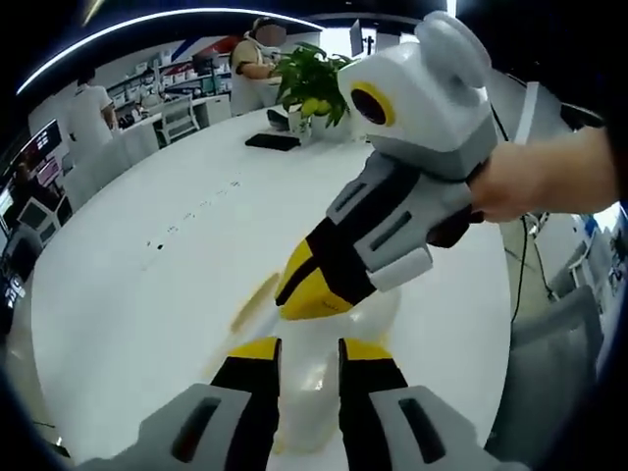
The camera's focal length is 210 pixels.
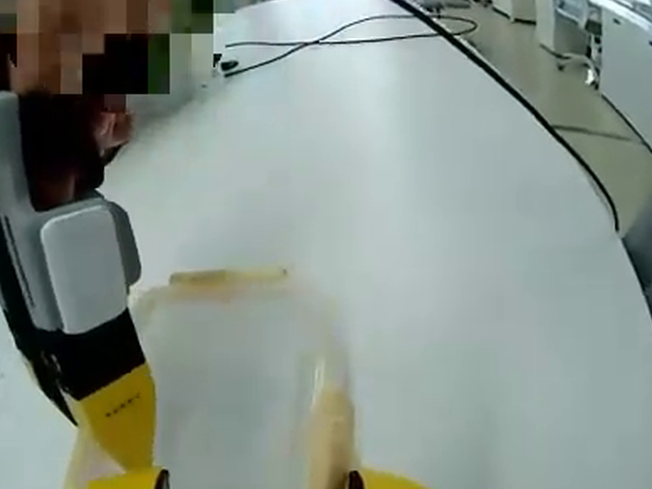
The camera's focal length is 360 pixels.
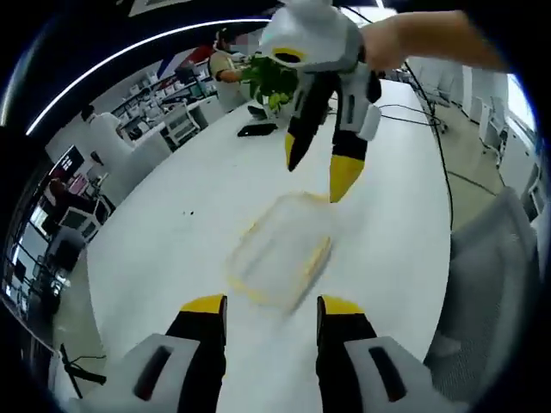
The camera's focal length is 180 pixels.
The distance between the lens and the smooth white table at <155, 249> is 40.9 cm.
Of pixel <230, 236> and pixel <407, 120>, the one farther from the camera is pixel <407, 120>.
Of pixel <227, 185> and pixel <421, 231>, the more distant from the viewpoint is pixel <227, 185>.
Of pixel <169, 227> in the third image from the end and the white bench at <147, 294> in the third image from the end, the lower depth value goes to the white bench at <147, 294> in the third image from the end.
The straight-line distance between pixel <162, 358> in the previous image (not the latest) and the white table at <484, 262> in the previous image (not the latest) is 23.9 cm.
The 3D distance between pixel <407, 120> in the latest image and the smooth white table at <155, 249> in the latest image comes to 99.5 cm.
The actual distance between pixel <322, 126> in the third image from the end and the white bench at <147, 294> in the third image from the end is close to 61.3 cm.
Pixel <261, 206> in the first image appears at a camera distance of 36.5 cm.
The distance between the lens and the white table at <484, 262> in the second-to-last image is 23.5 cm.
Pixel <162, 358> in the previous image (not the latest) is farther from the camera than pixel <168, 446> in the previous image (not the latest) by 4.6 cm.
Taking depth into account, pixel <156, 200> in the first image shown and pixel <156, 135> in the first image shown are 262.4 cm apart.
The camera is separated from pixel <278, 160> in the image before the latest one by 36.3 cm.
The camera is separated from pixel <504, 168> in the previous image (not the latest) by 30.0 cm.
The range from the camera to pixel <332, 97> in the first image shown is 46.4 cm.
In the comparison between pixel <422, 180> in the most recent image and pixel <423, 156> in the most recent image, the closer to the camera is pixel <422, 180> in the most recent image.
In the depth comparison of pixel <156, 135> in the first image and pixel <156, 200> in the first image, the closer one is pixel <156, 200> in the first image.
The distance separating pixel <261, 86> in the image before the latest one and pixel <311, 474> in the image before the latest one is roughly 54.3 cm.
